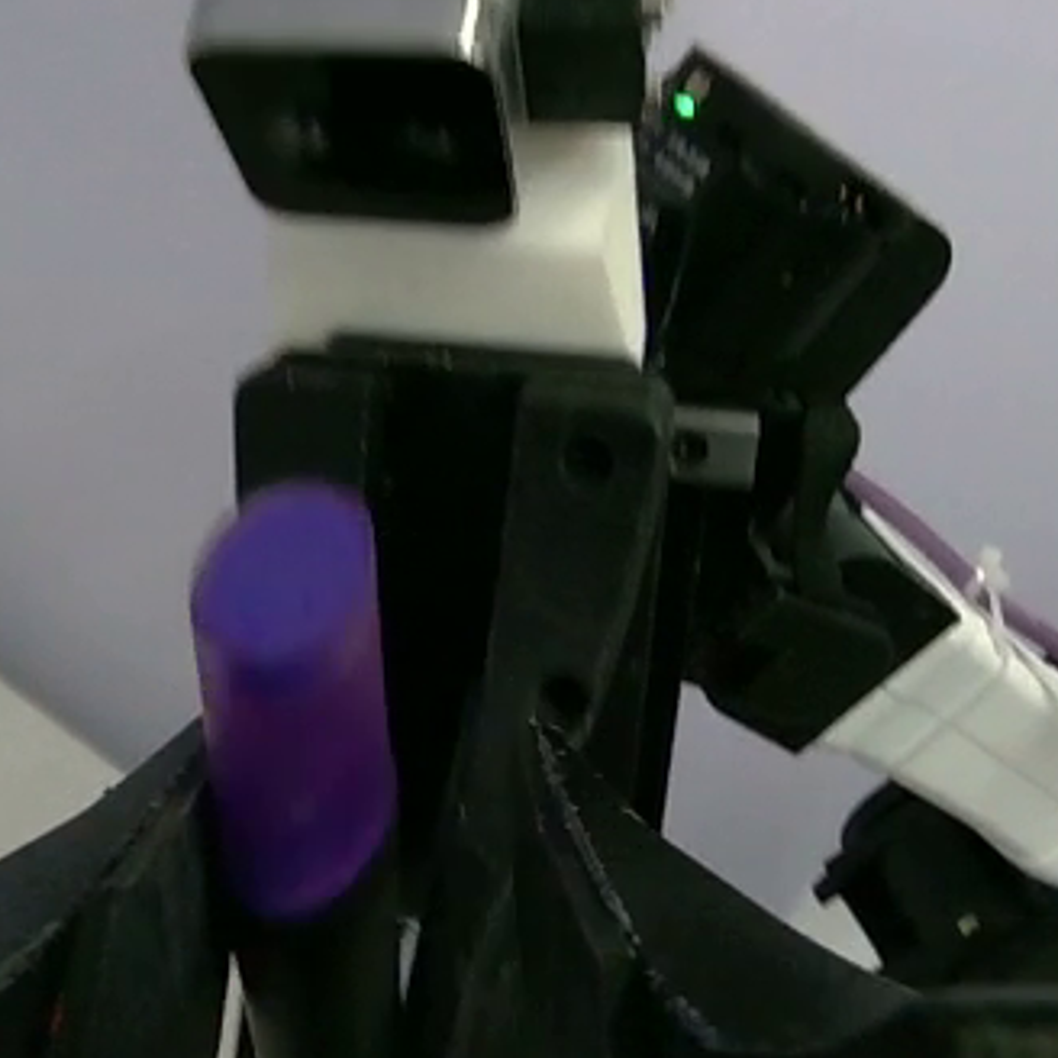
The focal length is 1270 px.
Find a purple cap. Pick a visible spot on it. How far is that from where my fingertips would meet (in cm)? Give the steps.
Where the fingertips would meet: pixel (380, 746), depth ~ 14.9 cm
Purple cap: pixel (288, 649), depth ~ 10.1 cm
Ahead = object depth - fingertip depth = 10.1 - 14.9 = -4.8 cm
Right of the fingertips ~ -0.5 cm
Down from the fingertips ~ -1.3 cm
Total distance = sqrt(ahead**2 + right**2 + down**2) = sqrt((-4.8)**2 + (-0.5)**2 + (-1.3)**2) = 5.0 cm
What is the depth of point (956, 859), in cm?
49.1
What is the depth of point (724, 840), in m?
0.858
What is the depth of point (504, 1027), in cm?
18.0
